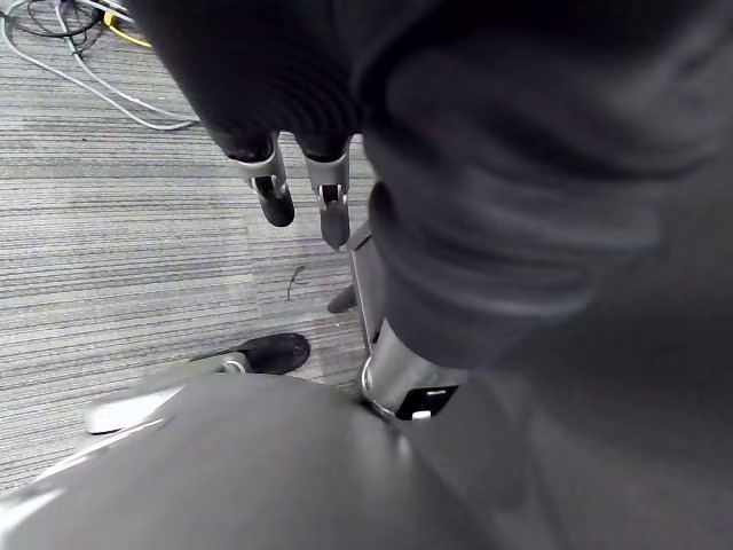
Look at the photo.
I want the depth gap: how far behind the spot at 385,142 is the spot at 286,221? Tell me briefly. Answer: The spot at 286,221 sits deeper in the scene than the spot at 385,142, by 5.2 inches.
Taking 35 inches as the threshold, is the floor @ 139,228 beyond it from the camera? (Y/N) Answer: N
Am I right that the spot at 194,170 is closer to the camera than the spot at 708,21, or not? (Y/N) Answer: N
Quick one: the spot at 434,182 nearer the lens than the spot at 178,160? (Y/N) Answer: Y
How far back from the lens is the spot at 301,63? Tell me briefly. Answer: The estimated depth of the spot at 301,63 from the camera is 2.7 inches.
